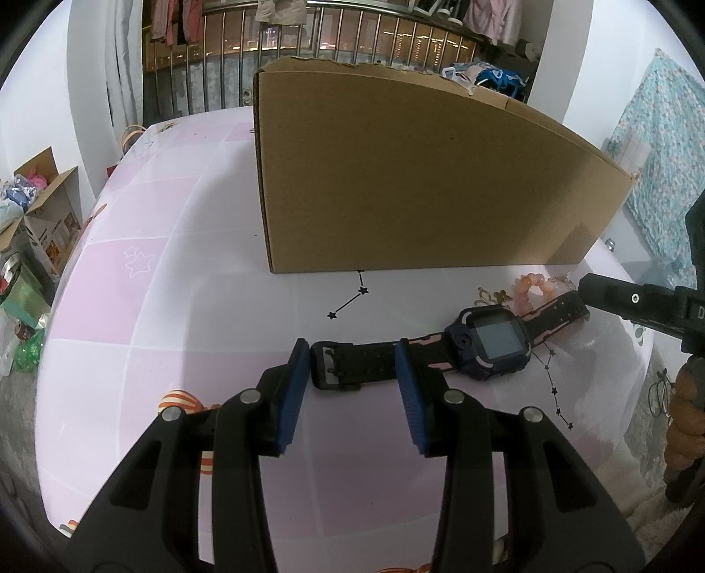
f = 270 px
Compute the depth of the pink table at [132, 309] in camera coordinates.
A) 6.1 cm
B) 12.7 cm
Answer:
B
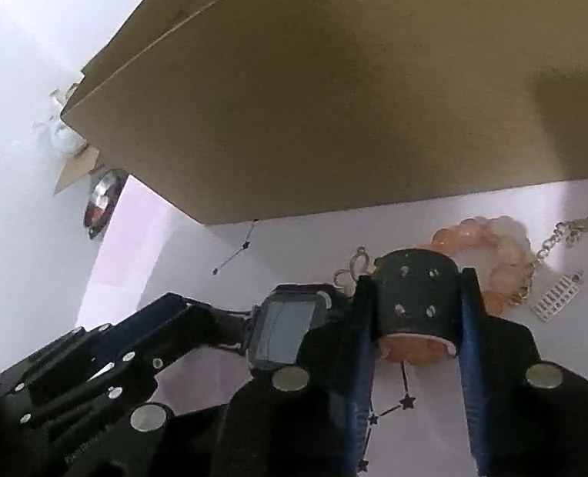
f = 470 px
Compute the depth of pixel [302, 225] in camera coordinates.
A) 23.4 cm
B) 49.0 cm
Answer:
A
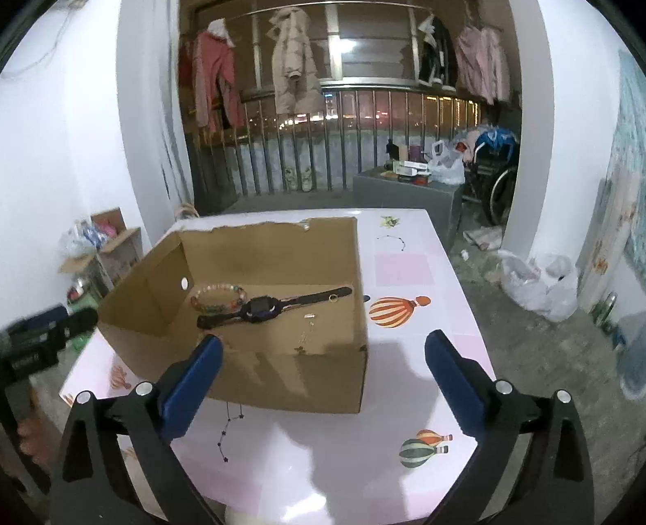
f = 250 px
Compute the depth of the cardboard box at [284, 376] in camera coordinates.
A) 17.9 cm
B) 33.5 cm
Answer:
A
